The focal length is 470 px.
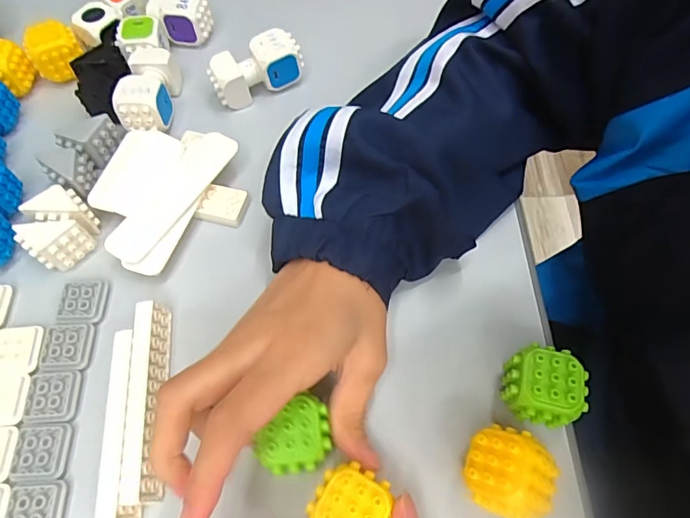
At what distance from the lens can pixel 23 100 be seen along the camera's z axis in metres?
0.361

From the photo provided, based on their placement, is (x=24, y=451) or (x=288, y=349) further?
(x=24, y=451)

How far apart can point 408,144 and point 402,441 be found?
16.4cm

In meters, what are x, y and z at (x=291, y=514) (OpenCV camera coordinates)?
(-0.028, 0.131, 0.239)

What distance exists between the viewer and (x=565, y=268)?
441mm

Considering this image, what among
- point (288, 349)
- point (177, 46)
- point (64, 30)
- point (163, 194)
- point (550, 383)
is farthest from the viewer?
point (177, 46)

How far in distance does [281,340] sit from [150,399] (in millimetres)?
94

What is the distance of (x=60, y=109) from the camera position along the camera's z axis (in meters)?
0.357

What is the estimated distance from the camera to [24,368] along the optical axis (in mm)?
264

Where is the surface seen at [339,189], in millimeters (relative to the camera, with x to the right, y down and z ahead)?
(-3, -40, 265)

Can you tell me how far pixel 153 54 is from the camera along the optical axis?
34.9cm

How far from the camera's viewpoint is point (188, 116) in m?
0.358

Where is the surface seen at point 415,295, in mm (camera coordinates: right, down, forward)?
(44, 23, 291)

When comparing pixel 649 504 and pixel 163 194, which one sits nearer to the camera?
pixel 649 504

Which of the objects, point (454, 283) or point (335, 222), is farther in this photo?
point (454, 283)

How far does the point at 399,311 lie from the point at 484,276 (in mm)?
61

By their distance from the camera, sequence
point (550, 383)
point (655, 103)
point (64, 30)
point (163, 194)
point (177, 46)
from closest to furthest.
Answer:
point (550, 383), point (655, 103), point (163, 194), point (64, 30), point (177, 46)

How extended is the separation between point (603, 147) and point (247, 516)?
11.81 inches

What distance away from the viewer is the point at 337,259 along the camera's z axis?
0.240m

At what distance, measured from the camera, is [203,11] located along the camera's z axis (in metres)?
0.376

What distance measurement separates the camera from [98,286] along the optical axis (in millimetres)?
286

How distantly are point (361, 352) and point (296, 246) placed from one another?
0.220 ft
